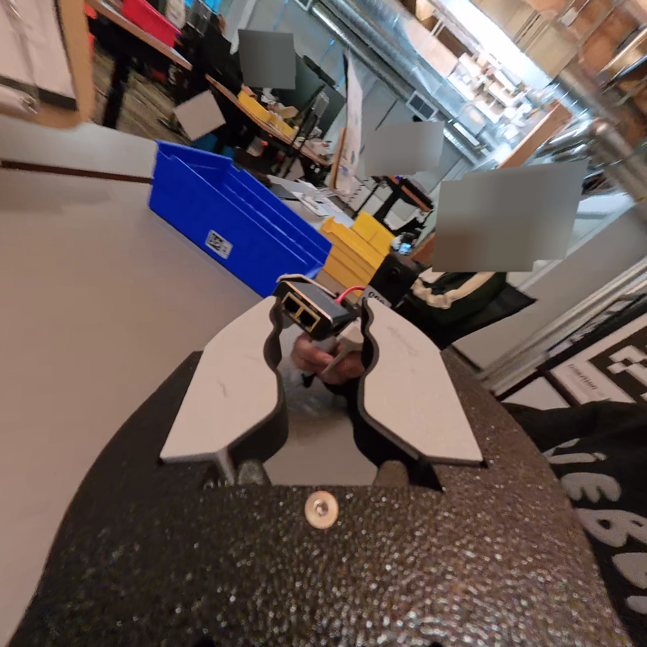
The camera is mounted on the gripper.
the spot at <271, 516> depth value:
4.8 centimeters
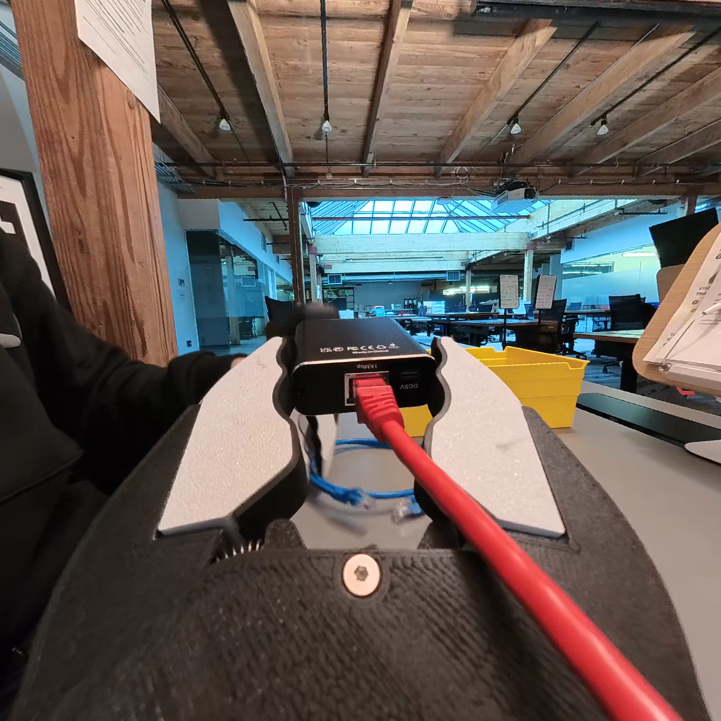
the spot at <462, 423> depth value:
8.4 centimeters
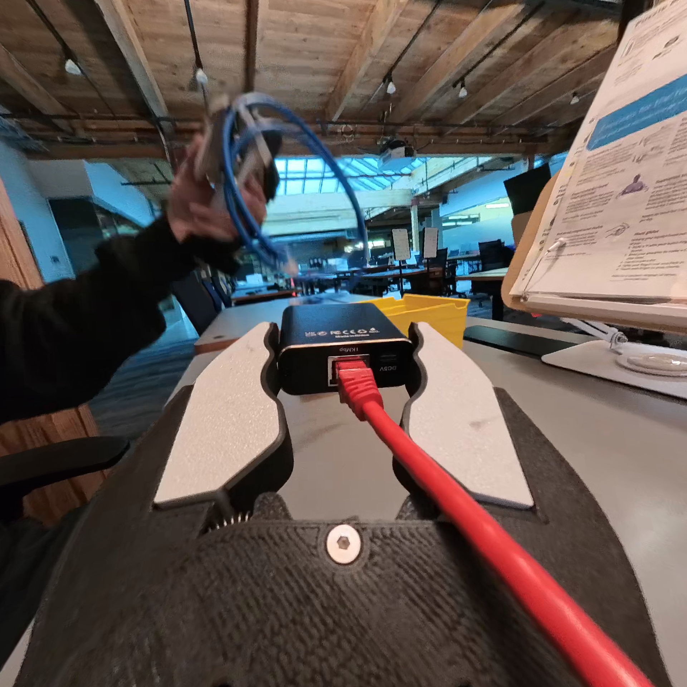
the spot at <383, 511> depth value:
21.6 centimeters
